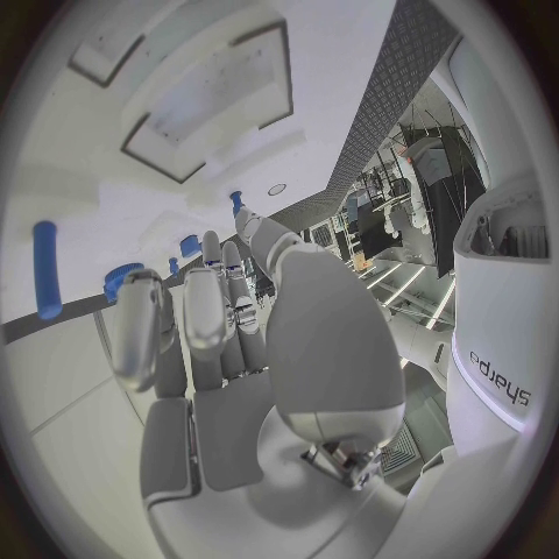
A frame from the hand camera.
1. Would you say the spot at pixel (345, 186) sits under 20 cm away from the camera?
no
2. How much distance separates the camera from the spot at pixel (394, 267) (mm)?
Somewhere near 3118 mm.
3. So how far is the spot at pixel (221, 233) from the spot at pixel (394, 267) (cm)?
I'd say 415.4 cm.
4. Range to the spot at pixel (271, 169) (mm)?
The camera is 128 mm from the spot at pixel (271, 169).
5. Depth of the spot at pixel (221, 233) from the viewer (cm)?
Maybe 22.2 cm.
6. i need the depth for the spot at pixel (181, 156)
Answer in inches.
Looks like 2.4 in.
